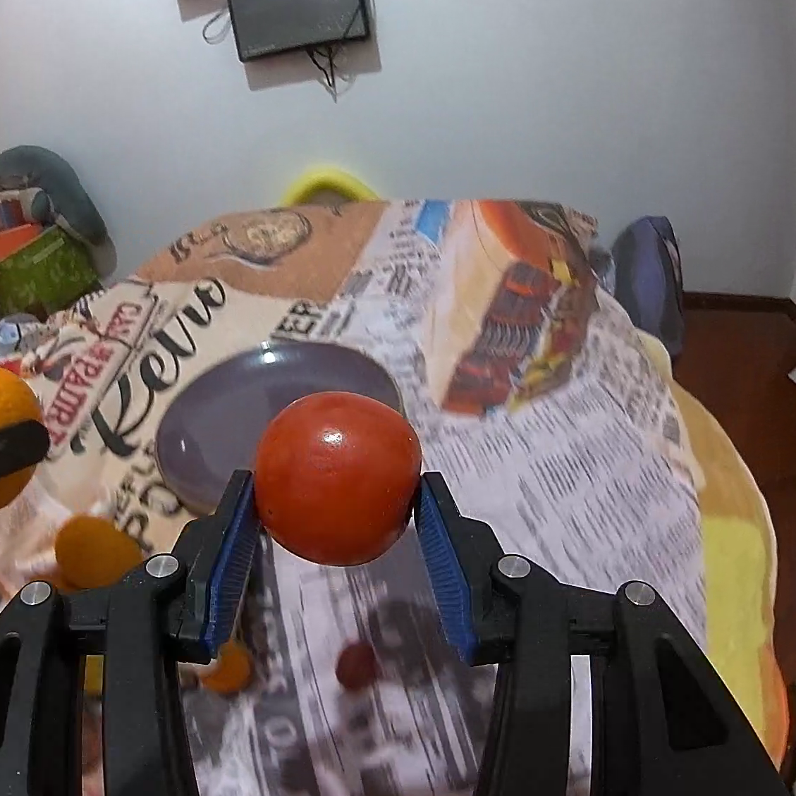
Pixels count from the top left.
the red tomato near (x=336, y=472) grasp width:
4.1 centimeters.
the red tomato near (x=336, y=472) distance from viewpoint:
9.8 centimeters.
measured depth of the grey-purple plate:
34.7 centimeters.
